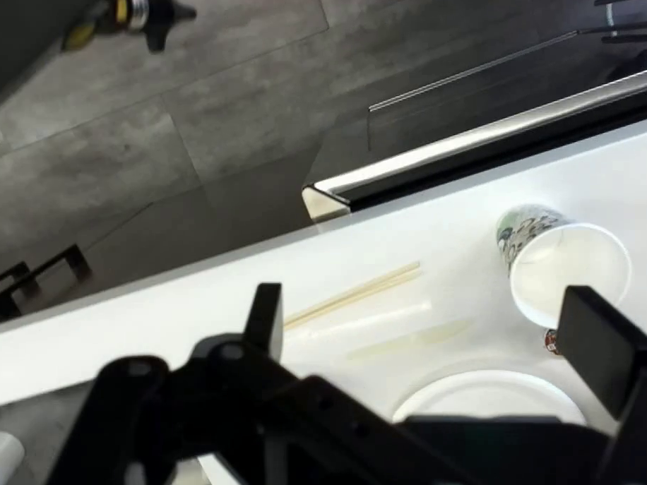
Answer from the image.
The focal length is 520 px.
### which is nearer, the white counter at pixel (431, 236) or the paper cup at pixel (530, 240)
The paper cup

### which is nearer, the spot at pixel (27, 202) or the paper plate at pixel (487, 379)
The paper plate at pixel (487, 379)

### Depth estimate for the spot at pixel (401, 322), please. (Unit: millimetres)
542 millimetres

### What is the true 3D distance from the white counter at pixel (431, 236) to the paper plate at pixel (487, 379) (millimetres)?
162 millimetres

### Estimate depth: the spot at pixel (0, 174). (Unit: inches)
55.6 inches

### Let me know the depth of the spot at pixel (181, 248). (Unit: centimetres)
70.1 centimetres

